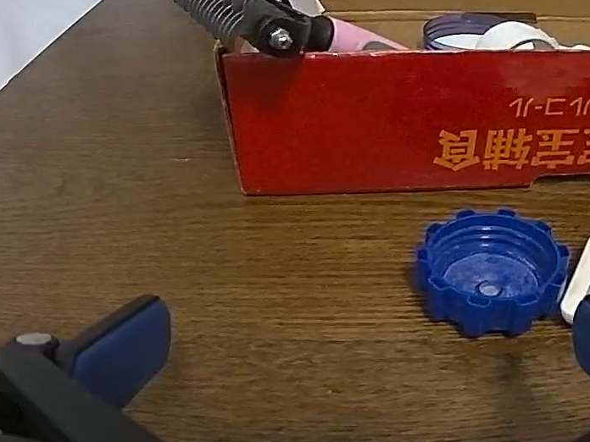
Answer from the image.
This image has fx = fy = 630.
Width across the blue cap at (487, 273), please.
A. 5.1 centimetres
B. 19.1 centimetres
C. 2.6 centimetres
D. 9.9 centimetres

A

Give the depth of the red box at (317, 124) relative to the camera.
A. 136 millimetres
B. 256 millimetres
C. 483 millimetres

B

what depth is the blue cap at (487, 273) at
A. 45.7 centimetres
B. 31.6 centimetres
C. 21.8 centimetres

C

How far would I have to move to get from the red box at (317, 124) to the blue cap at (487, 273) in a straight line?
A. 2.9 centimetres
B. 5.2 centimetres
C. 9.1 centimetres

C

